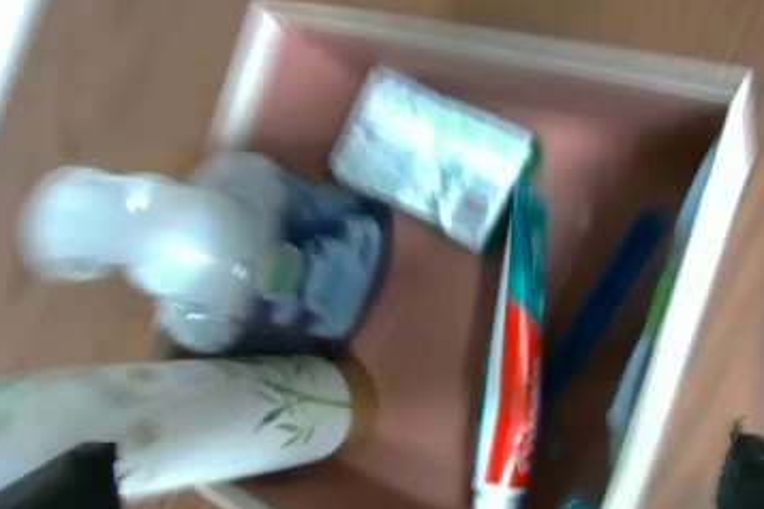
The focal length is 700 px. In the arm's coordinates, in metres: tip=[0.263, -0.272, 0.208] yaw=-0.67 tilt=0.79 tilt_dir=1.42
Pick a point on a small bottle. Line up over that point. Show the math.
Small bottle: at (251, 247)
Going straight down, the gripper lands at: (637, 411)
Offset right in the picture ~ -0.118 m
Offset up in the picture ~ 0.060 m
Picture right, in the arm's axes = (cos(yaw), sin(yaw)) = (cos(-0.67), sin(-0.67)) = (0.784, -0.621)
Picture up, in the arm's axes = (-sin(yaw), cos(yaw)) = (0.621, 0.784)
Move = offset right * picture right + offset up * picture up = -0.118 * (0.784, -0.621) + 0.060 * (0.621, 0.784) = (-0.055, 0.120) m
Goal = tip + move = (0.263, -0.272) + (-0.055, 0.120) = (0.208, -0.152) m
Distance to move = sqrt((-0.055)**2 + 0.120**2) = 0.132 m
Lined up before the move (within 0.02 m)? 0.132 >= 0.02, so no
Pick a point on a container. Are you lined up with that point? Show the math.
Container: at (645, 146)
Going straight down, the gripper lands at: (637, 411)
Offset right in the picture ~ 0.011 m
Offset up in the picture ~ 0.110 m
Picture right, in the arm's axes = (cos(yaw), sin(yaw)) = (cos(-0.67), sin(-0.67)) = (0.784, -0.621)
Picture up, in the arm's axes = (-sin(yaw), cos(yaw)) = (0.621, 0.784)
Move = offset right * picture right + offset up * picture up = 0.011 * (0.784, -0.621) + 0.110 * (0.621, 0.784) = (0.077, 0.079) m
Goal = tip + move = (0.263, -0.272) + (0.077, 0.079) = (0.340, -0.193) m
Distance to move = sqrt(0.077**2 + 0.079**2) = 0.110 m
Lined up (within 0.02 m)? 0.110 >= 0.02, so no
